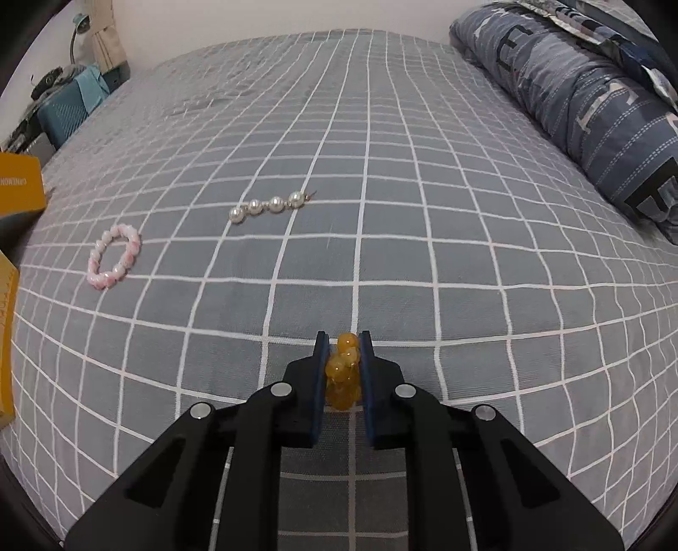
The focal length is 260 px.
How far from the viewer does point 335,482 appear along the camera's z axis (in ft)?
0.323

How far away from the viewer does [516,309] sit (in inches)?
5.79

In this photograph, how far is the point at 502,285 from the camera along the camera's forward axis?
157mm

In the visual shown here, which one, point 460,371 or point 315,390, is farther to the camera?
point 460,371

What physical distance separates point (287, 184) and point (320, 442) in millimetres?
193

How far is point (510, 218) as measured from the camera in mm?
195

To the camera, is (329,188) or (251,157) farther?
(251,157)

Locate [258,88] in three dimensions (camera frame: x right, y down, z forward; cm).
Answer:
(-17.5, -37.6, 40.4)

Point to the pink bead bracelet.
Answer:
(113, 262)

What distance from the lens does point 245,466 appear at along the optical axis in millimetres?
46

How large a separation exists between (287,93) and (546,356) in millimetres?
515

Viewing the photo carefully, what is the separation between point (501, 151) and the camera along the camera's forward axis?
0.281 m

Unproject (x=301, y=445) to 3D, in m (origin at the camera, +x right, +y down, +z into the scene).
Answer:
(-0.013, 0.050, 0.064)

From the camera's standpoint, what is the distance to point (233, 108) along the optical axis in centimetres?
34.7

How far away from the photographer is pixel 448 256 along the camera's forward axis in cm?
16.9

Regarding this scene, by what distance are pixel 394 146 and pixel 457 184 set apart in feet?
0.280

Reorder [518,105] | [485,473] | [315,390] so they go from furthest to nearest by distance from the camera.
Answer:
[518,105] → [315,390] → [485,473]

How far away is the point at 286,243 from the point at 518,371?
173 mm
